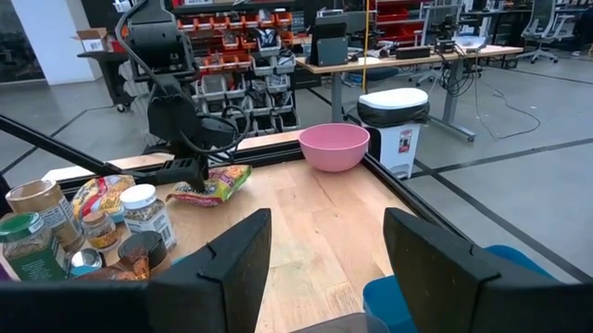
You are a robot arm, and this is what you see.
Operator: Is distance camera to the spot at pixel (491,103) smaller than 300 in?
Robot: yes
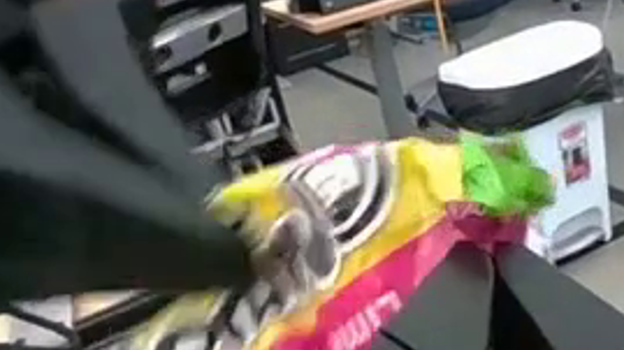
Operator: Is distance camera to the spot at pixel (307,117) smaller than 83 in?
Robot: no
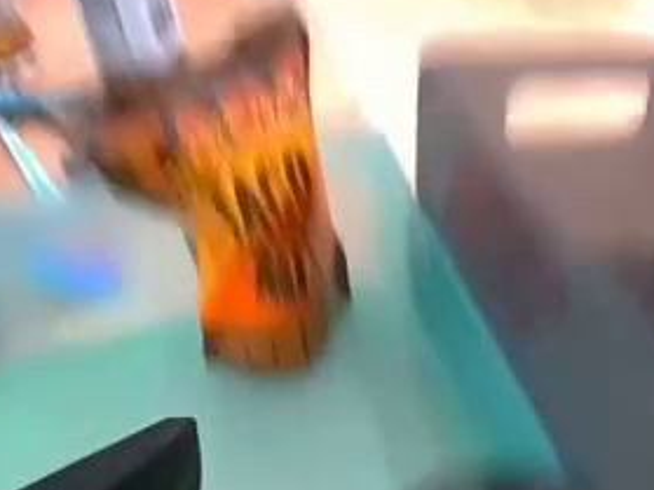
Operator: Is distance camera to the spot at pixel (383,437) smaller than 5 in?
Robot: no
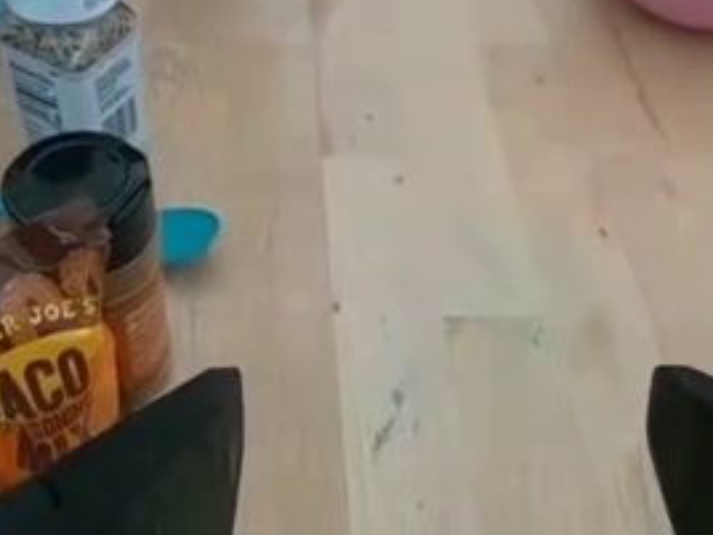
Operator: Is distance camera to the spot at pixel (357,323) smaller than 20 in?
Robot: yes
